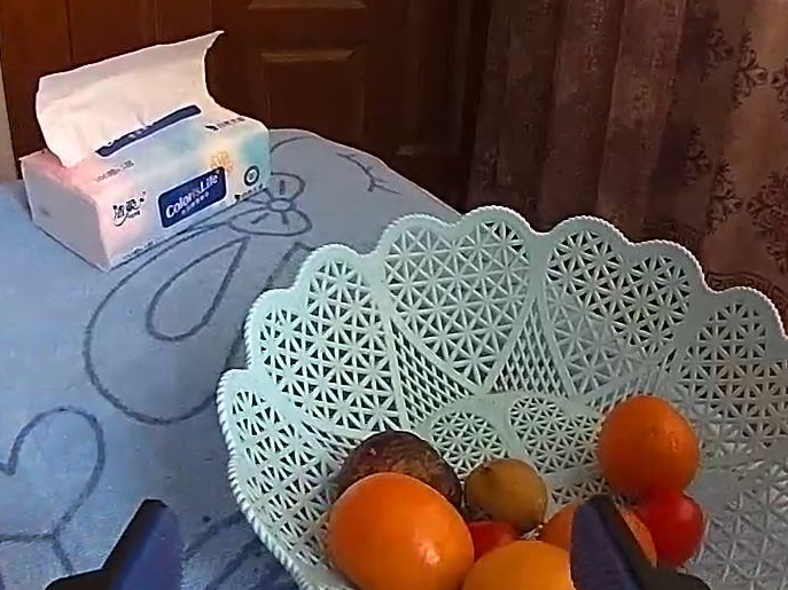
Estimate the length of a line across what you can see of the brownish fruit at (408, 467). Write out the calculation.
Actual span: about 3.7 cm
Edge pixels: (343, 463), (453, 471)
Span in the image = sqrt((453 - 343)^2 + (471 - 463)^2) = 110 px
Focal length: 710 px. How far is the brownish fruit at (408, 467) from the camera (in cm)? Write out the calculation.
Depth = focal length * actual span / span in the image = 710 * 3.7 / 110 = 23.9 cm
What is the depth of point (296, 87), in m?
1.116
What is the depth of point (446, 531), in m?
0.183
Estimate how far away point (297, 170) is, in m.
0.460
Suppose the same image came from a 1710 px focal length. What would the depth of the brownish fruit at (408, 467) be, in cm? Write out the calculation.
Depth = focal length * actual span / span in the image = 1710 * 3.7 / 110 = 57.5 cm
